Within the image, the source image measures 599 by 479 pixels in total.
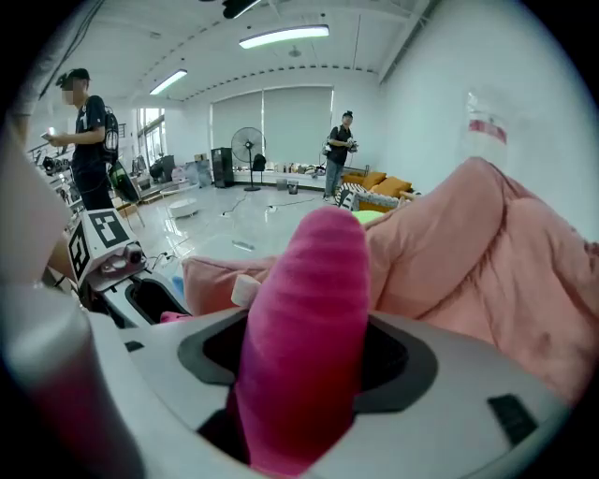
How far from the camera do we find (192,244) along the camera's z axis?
48.45 inches

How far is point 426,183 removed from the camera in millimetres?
990

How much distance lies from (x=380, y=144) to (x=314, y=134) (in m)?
1.522

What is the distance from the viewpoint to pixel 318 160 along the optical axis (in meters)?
3.187

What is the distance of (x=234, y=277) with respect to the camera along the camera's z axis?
22.1 centimetres

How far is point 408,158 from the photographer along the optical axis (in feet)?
4.228

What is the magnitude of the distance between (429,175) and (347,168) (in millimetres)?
2117

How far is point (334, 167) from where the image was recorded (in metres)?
2.333

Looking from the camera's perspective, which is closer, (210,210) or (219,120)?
(210,210)

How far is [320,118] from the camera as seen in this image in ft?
8.731

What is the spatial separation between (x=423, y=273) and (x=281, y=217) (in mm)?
1799

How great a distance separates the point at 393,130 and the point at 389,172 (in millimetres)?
729

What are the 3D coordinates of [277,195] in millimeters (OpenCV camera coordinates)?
(-541, -959, 2869)

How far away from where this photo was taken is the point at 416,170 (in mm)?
1148

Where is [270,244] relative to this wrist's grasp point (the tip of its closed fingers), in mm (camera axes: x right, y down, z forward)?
(-303, -13, 1230)

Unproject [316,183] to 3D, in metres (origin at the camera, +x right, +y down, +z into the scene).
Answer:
(0.332, -1.389, 3.306)

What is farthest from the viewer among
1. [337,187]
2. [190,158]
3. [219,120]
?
[190,158]

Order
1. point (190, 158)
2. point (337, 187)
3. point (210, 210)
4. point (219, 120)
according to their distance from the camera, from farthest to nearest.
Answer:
point (190, 158), point (219, 120), point (337, 187), point (210, 210)

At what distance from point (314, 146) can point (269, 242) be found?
290.4cm

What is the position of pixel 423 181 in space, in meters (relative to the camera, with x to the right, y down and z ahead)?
(1.125, -0.550, 1.030)

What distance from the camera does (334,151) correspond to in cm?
211.8

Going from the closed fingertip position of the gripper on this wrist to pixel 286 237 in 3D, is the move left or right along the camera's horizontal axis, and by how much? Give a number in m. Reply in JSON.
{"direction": "left", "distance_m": 0.164}

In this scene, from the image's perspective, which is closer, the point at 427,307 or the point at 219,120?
the point at 427,307

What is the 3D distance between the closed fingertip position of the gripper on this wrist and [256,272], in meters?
0.150

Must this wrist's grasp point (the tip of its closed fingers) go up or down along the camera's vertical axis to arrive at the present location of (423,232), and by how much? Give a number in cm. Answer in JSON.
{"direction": "up", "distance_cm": 6.6}

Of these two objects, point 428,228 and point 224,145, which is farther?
point 224,145

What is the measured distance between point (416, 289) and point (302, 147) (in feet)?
12.330
